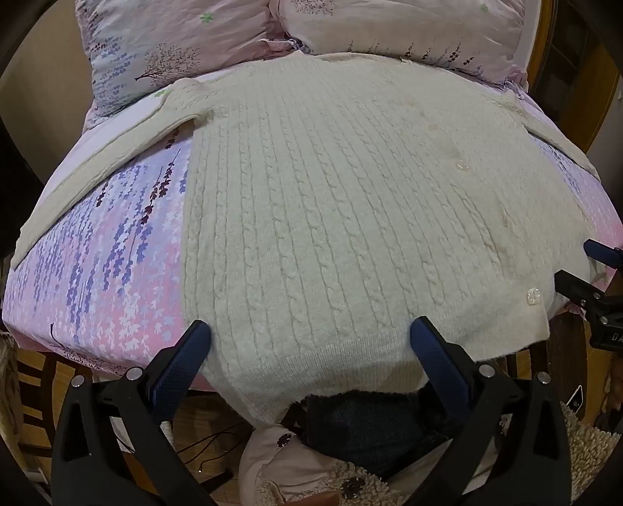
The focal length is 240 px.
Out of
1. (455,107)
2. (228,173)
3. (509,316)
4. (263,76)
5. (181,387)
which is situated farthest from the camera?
(263,76)

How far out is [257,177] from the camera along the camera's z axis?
160 millimetres

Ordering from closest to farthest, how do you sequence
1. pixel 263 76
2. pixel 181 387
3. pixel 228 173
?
pixel 181 387 → pixel 228 173 → pixel 263 76

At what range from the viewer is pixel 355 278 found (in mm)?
119

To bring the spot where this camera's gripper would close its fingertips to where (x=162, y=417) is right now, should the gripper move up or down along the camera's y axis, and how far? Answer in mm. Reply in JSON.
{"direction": "down", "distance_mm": 19}

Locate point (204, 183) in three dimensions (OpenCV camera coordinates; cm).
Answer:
(-8.0, -5.2, 16.2)

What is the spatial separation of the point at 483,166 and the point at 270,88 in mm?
249

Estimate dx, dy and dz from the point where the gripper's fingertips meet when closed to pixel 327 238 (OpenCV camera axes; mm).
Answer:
(9, -43, 2)

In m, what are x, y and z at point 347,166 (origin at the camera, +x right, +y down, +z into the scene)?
(0.027, -0.062, 0.164)

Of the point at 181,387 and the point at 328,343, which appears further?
the point at 328,343

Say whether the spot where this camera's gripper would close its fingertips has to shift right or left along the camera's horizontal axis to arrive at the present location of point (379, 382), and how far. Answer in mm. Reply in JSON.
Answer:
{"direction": "right", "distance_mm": 35}

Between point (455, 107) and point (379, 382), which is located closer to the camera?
point (379, 382)

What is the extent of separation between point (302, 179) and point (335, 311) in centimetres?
9.3

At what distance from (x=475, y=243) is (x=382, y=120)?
0.458ft

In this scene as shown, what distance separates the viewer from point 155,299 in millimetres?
122

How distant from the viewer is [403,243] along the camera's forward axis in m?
0.128

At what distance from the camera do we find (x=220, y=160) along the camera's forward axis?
17.3 centimetres

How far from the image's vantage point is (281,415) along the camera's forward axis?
0.108m

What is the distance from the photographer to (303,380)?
10.3cm

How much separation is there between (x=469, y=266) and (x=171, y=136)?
0.299 metres

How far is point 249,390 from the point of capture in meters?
0.102

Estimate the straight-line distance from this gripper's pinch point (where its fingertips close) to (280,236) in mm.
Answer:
48

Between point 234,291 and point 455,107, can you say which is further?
point 455,107

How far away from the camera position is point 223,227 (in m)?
0.145

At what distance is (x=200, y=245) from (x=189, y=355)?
72mm

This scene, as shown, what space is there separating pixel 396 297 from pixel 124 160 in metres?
0.285

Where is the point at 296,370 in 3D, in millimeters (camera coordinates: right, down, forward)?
(-6, 54, 102)
